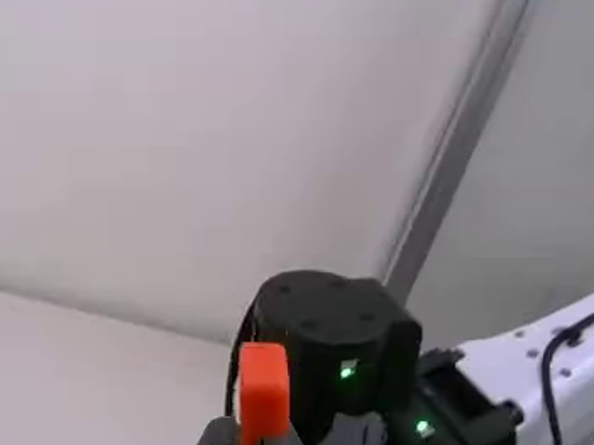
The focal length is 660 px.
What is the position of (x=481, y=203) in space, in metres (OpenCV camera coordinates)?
(0.265, -0.027, 0.978)

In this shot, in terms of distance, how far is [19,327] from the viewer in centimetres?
86.5

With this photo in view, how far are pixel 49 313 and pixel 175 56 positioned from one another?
1.327 feet

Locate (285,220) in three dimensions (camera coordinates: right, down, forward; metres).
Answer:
(-0.019, -0.003, 0.960)

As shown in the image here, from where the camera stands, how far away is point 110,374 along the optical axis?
844 millimetres

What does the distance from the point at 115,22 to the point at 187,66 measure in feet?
0.34

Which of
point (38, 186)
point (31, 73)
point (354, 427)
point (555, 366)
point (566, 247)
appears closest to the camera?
point (354, 427)

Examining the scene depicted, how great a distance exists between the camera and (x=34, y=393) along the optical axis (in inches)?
29.82

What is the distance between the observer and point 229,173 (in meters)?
0.92

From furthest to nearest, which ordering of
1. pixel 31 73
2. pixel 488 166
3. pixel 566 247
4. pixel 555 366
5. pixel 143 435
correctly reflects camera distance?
pixel 566 247, pixel 488 166, pixel 31 73, pixel 143 435, pixel 555 366

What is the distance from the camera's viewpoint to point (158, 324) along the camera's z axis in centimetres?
99.1

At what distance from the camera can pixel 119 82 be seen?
0.85m

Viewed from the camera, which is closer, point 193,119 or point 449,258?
point 193,119

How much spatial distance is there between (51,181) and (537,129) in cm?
67.9

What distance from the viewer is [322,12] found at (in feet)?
2.81

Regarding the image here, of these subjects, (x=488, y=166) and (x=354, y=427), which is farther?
(x=488, y=166)

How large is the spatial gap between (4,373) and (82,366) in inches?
3.92

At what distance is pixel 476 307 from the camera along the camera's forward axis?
1.04m

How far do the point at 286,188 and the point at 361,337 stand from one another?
0.67 metres

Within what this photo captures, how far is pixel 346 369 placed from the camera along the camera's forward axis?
0.28 meters

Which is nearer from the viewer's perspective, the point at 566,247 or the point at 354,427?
the point at 354,427

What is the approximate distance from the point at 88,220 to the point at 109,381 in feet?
0.75

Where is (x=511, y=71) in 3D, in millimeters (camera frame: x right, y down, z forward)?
(287, -203, 907)
